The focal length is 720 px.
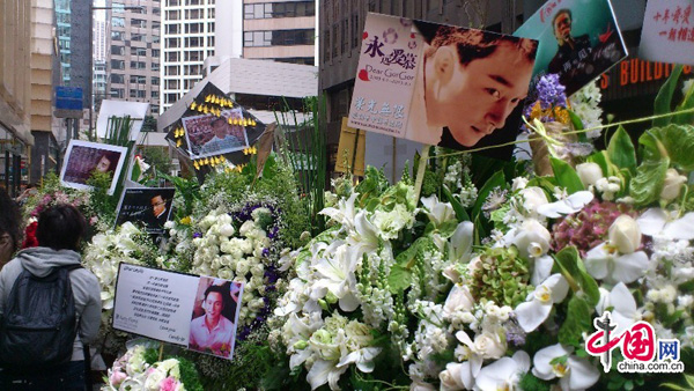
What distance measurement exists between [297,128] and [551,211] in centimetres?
212

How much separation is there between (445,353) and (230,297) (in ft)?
4.93

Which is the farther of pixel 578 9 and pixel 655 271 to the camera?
pixel 578 9

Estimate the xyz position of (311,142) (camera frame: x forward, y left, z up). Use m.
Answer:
(3.48, 0.17, 0.26)

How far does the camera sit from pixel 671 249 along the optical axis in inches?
57.7

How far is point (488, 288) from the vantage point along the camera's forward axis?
5.53ft

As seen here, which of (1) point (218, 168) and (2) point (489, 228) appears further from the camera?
(1) point (218, 168)

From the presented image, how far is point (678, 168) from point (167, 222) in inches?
137

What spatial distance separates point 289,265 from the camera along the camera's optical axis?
321 cm

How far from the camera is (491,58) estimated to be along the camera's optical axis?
7.10ft

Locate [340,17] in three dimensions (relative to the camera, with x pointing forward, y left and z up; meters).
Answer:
(27.75, 0.25, 6.88)

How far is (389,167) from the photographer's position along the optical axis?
11.4ft

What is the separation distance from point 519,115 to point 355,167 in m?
1.57

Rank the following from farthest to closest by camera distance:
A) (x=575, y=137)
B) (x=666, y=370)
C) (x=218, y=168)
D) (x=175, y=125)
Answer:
(x=175, y=125) > (x=218, y=168) > (x=575, y=137) > (x=666, y=370)

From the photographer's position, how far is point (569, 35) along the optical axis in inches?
86.2

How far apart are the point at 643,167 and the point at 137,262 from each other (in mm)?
3446

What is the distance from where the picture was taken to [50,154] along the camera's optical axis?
1246 inches

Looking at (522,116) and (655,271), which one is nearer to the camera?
(655,271)

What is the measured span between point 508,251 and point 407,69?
36.2 inches

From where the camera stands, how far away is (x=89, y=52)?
83.6ft

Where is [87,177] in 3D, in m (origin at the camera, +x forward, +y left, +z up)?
(6.05, 2.20, 0.15)

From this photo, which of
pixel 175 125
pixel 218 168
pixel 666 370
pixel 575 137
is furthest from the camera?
pixel 175 125

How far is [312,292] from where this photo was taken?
7.63 ft
